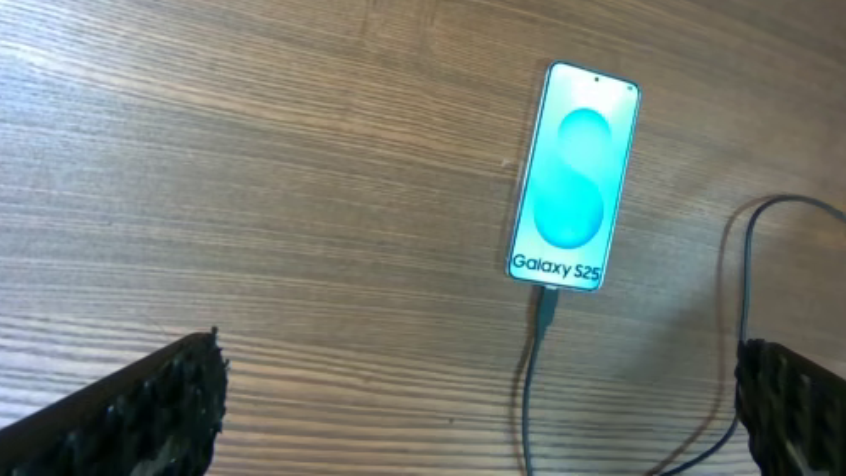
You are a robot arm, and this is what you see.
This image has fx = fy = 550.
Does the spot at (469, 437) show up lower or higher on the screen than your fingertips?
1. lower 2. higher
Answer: 1
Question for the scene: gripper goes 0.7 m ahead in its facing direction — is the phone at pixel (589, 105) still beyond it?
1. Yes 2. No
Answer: 2
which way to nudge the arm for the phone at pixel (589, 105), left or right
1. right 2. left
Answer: 1
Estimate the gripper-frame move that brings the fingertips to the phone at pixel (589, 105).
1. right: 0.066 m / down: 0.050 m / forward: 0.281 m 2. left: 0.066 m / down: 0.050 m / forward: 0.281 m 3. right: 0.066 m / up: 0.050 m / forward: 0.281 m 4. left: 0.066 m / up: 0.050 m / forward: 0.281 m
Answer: 1
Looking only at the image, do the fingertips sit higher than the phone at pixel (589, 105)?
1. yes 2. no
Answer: 2
